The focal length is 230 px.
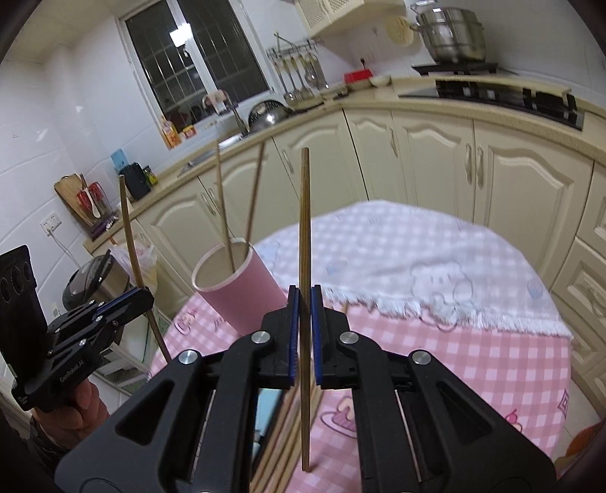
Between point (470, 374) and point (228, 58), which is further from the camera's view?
point (228, 58)

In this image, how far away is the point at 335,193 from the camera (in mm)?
1399

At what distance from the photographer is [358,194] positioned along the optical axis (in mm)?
1465

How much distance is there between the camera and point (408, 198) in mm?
1064

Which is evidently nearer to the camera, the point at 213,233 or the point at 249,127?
the point at 213,233

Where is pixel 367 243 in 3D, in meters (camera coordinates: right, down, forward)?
(0.093, 0.015, 0.339)

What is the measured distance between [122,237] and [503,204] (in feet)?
5.629

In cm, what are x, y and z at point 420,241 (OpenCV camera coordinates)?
(16.2, 1.0, 30.3)

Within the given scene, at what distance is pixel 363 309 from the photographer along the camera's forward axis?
0.846 feet

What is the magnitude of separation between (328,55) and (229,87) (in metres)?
0.811

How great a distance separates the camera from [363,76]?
55.32 inches

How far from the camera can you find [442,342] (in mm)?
187

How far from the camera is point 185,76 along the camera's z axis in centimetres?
126.4

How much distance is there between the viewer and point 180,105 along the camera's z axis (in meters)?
1.356

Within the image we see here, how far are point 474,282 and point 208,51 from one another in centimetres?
195.6

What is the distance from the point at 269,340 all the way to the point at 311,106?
4.592 ft

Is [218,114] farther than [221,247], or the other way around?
[218,114]

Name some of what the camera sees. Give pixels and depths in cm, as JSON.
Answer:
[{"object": "cup", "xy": [235, 288], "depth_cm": 21.7}]
